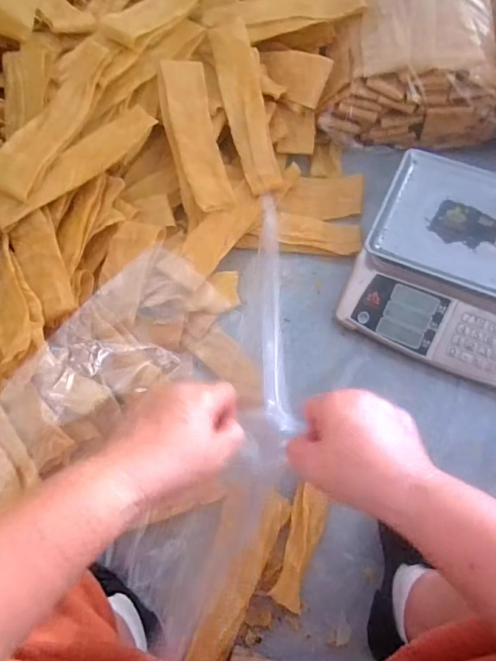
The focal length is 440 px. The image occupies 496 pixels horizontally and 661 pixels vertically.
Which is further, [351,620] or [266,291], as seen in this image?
[266,291]

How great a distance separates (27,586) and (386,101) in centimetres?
92.4

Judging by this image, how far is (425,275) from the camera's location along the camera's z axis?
712 mm

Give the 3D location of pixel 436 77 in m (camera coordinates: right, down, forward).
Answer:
(0.341, -0.458, 0.793)

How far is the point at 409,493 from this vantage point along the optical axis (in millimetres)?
261

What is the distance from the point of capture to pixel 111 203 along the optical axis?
784mm

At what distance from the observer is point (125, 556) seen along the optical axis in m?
0.571

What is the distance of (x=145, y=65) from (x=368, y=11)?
17.62 inches

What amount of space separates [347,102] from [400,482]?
0.811 meters

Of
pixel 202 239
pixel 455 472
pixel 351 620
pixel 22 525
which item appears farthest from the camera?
pixel 202 239

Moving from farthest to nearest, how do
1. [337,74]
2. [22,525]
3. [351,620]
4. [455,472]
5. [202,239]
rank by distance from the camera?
[337,74]
[202,239]
[455,472]
[351,620]
[22,525]

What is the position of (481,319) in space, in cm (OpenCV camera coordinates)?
(37.0, -1.7, 69.3)

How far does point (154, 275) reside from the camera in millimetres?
750

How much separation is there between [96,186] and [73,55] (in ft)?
0.810

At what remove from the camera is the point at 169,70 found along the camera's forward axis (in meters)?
0.822

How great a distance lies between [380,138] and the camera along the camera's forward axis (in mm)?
935

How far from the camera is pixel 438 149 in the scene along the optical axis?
907 millimetres

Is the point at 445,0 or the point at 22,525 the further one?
the point at 445,0

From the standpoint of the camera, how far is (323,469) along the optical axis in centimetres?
30.3

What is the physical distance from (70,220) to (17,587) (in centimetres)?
65.1

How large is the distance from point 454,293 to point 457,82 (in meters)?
0.402

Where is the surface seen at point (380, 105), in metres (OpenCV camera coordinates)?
(0.260, -0.441, 0.859)

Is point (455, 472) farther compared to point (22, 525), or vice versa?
point (455, 472)
